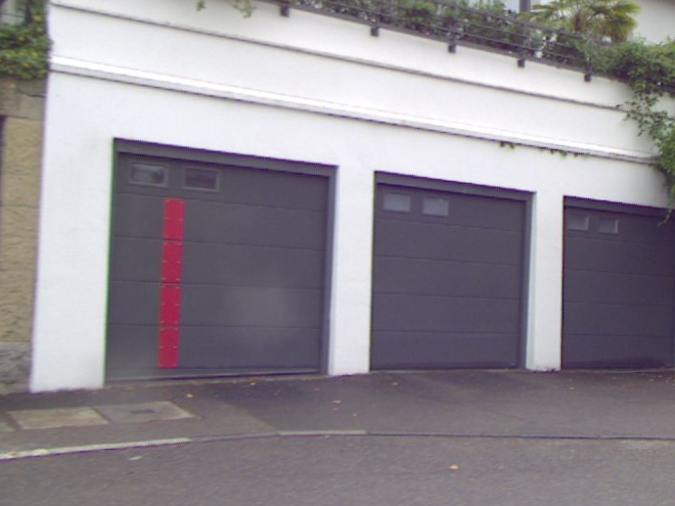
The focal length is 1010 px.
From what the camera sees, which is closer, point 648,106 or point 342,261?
point 342,261

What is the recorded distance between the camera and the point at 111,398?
955cm

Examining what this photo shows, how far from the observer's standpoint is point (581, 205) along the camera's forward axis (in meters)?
14.4

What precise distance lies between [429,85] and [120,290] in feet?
15.6

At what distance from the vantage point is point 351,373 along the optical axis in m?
11.8

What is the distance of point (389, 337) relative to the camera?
12.6m

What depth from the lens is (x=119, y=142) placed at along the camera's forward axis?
10886mm

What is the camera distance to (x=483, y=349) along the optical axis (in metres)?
13.5

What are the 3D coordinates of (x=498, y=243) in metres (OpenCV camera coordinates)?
(2.22, -0.12, 13.65)

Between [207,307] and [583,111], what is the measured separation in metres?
6.39

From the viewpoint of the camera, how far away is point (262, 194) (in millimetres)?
11765

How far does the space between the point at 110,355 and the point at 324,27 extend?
4550mm

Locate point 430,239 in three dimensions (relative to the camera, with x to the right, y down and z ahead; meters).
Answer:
(1.22, -0.16, 13.02)

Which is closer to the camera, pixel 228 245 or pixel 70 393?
pixel 70 393

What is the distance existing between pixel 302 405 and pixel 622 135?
7.69 meters

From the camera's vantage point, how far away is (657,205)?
15.2m

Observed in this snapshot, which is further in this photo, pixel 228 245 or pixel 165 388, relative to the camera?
pixel 228 245

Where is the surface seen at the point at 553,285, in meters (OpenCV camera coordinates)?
(3.03, 0.43, 13.86)

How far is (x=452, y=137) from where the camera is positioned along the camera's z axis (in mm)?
13024

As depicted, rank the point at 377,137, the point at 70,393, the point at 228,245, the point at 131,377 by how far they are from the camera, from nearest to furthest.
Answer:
the point at 70,393 < the point at 131,377 < the point at 228,245 < the point at 377,137

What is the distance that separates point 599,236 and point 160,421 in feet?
26.9

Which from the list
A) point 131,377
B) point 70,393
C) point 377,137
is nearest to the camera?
point 70,393

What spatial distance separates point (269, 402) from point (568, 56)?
7.34 m
